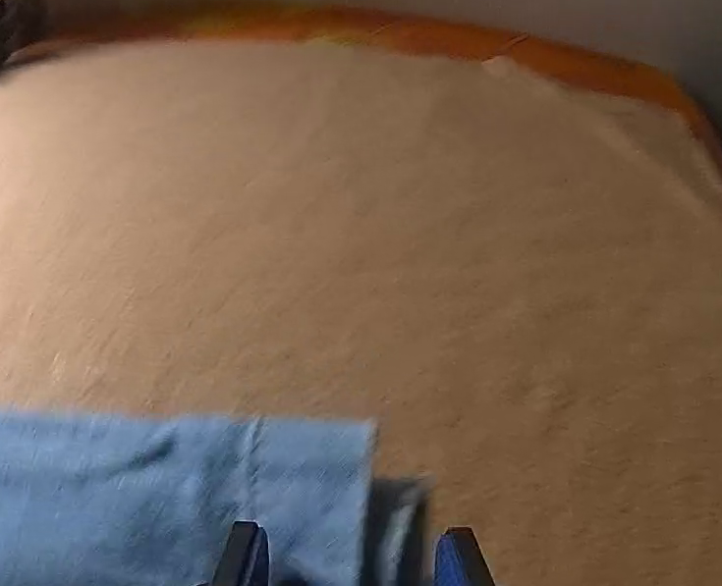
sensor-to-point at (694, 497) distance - 20.1 centimeters
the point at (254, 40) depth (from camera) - 40.0 centimeters
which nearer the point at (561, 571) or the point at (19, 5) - The point at (561, 571)
